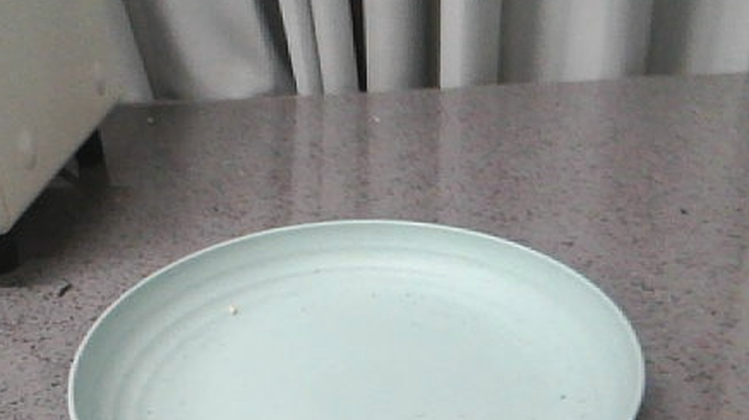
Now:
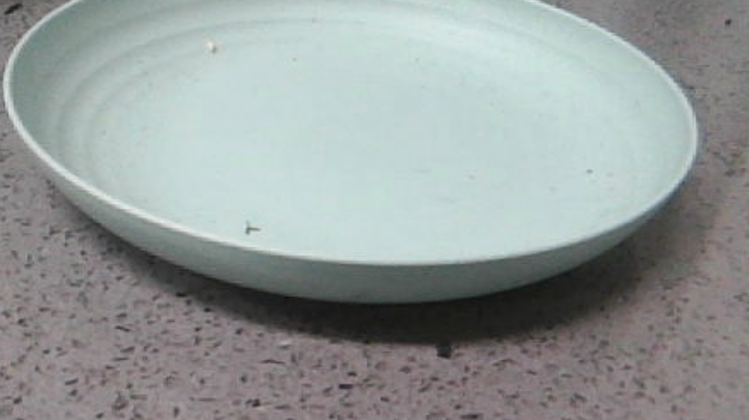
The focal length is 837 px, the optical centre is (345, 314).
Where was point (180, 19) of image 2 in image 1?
[205, 291]
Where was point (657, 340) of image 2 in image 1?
out of view
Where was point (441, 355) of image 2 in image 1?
out of view
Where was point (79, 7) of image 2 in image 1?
[122, 304]
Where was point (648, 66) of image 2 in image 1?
[602, 298]
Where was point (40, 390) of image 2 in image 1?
out of view
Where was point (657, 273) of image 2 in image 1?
out of view
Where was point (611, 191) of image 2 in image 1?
[582, 418]
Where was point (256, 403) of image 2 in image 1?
out of view
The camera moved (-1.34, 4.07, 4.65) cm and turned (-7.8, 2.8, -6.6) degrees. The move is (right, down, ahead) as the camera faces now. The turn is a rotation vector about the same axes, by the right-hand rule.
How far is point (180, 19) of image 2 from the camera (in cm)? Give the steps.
Match in image 1: (205, 291)
Lens distortion: small
With the camera's turn undone = (205, 291) rotated by (7.8, -2.8, 6.6) degrees = (171, 156)
Parallax in y = 156 - 19 = 137 px
Pixels from centre = 156 - 314 = -158 px
Depth = (focal length × move down - pixels from centre × move ahead) / parallax = (837 × 4.07 - (-158) × 4.65) / 137 = (3406.59 - (-734.7)) / 137 = 4141.29 / 137 = 30.2 cm
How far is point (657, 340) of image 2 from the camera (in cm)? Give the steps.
Match in image 1: out of view, so can't triangulate
Estimated depth ≈ 20.7 cm
